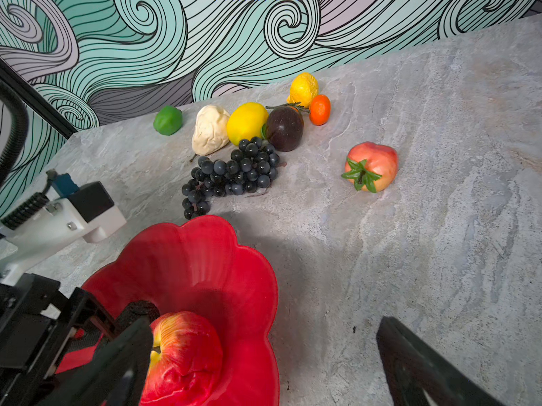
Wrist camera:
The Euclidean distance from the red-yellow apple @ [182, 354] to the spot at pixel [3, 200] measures 72.0 centimetres.
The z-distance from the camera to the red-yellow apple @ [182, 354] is 17.8 centimetres.
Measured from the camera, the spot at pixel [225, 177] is 33.5 centimetres away.
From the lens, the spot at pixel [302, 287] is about 25.1 centimetres away.
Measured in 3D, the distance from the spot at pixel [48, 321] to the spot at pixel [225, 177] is 23.2 centimetres.
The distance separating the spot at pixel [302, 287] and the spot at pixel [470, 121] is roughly 31.3 centimetres.
